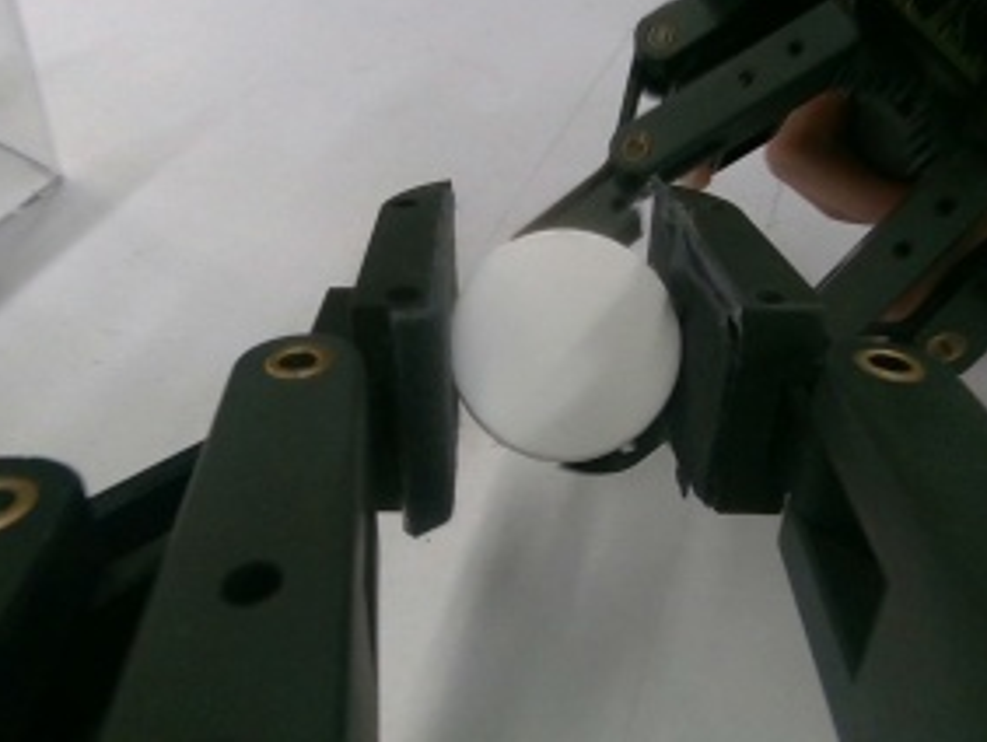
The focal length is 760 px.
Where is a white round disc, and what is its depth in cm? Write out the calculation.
Location: (565, 316)
Opposite edges: (567, 232), (567, 460)
Size in pixels = 460 − 232 = 228 px
Real size ≈ 3.0 cm
Depth = focal length × real size / size in pixels = 760 × 3.0 / 228 = 10.0 cm
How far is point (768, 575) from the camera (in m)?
0.209
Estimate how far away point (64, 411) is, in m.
0.193
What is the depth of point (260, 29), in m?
0.316
